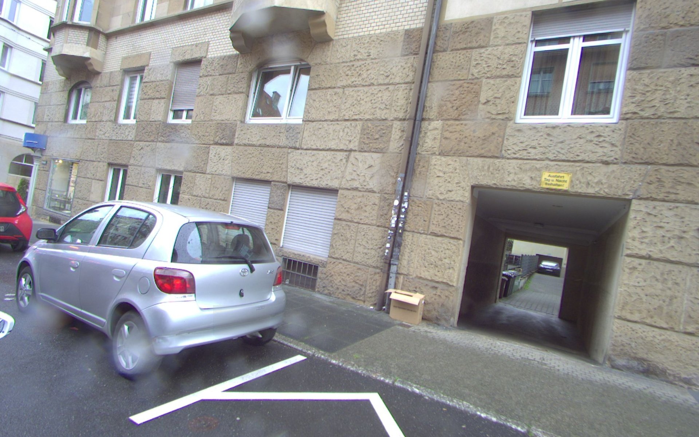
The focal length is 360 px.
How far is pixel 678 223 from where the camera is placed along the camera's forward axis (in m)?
4.72

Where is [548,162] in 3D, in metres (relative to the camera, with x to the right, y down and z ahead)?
(3.05, -0.98, 5.55)

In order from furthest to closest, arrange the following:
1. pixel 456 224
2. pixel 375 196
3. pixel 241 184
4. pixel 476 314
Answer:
pixel 476 314
pixel 241 184
pixel 375 196
pixel 456 224

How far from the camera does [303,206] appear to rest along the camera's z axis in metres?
8.04

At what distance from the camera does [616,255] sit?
232 inches

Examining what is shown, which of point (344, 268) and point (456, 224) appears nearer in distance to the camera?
point (456, 224)

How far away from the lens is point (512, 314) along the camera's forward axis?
11701mm

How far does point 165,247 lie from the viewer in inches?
125

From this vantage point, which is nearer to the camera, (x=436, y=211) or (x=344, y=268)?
(x=436, y=211)

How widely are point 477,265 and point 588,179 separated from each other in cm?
536

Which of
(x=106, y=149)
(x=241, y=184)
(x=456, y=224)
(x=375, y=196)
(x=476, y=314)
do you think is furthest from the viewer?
(x=106, y=149)

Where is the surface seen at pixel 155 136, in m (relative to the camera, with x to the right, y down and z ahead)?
(-5.99, -2.70, 11.01)

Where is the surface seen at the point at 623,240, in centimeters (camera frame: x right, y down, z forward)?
(406, 17, 534)

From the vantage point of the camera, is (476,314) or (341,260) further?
(476,314)

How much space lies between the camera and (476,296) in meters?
10.8

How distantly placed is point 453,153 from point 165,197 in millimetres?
9273

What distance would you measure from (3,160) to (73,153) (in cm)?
1931

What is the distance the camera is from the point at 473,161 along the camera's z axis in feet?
20.0

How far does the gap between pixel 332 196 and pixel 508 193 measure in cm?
344

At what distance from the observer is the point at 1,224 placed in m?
7.55

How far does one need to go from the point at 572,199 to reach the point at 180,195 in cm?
1141

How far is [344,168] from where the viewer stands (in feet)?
24.3

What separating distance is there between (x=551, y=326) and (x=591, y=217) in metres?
4.67
